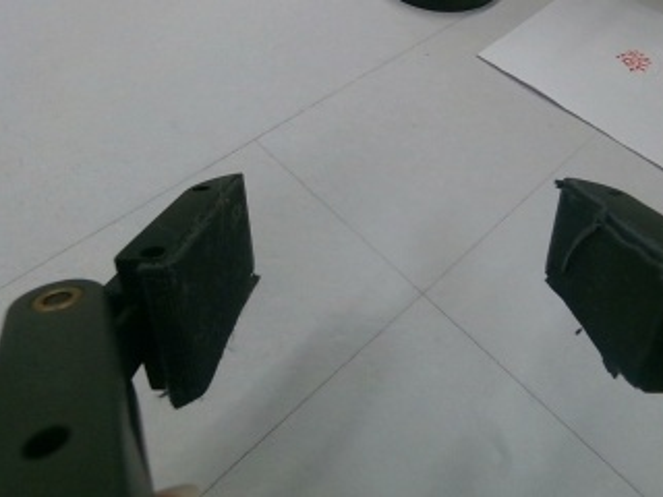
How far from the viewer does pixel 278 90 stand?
199 millimetres

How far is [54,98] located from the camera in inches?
7.81

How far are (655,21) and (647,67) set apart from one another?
0.04 meters

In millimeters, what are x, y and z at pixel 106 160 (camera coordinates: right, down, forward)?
(-86, -34, 180)

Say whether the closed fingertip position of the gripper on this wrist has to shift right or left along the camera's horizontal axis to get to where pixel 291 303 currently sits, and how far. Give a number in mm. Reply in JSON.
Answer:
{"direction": "left", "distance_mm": 27}

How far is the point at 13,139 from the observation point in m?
0.19

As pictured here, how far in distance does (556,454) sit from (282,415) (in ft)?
0.25

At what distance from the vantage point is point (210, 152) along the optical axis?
18.1 cm

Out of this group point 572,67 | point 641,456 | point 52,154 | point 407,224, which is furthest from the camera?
point 572,67

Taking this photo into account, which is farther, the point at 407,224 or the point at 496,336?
the point at 407,224

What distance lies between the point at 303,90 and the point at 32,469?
0.578 ft

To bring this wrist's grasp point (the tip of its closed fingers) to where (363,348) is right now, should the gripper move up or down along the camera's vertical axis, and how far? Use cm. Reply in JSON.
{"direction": "down", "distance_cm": 3.5}

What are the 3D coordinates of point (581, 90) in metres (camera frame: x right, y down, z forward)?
(0.114, -0.073, 0.196)

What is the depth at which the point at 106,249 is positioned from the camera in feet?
0.52

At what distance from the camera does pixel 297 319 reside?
0.469ft

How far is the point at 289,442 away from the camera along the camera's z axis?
0.408ft

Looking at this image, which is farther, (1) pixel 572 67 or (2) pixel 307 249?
(1) pixel 572 67

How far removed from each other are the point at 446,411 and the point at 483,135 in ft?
0.37

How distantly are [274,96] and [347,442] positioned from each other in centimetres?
14.3

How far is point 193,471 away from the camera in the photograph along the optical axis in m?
0.12

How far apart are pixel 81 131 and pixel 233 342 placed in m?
0.11

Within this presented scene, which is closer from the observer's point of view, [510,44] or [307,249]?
[307,249]

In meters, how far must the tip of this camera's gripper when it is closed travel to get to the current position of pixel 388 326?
0.04

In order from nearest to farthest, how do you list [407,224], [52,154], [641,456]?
[641,456] < [407,224] < [52,154]

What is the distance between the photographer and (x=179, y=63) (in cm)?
20.9

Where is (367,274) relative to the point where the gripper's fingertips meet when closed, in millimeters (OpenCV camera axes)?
(-2, 13, 44)

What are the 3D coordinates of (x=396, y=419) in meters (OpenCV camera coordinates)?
(0.019, 0.049, 0.126)
